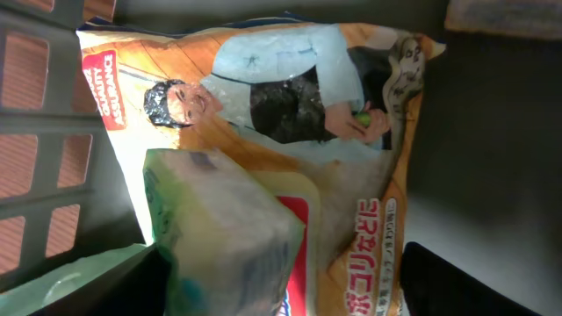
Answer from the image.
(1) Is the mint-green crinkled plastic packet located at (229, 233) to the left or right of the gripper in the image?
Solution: left
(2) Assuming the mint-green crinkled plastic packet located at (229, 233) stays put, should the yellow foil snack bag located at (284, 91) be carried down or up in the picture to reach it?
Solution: down
